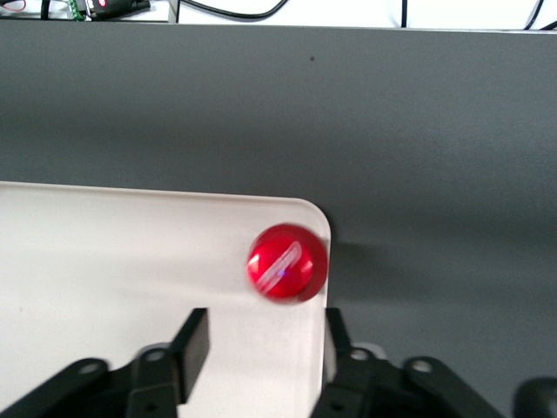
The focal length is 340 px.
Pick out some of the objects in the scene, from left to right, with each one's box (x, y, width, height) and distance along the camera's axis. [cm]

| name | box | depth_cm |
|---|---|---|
| white tray | [0, 182, 330, 236] | 33.8 |
| red shiny ball | [246, 224, 82, 78] | 23.2 |

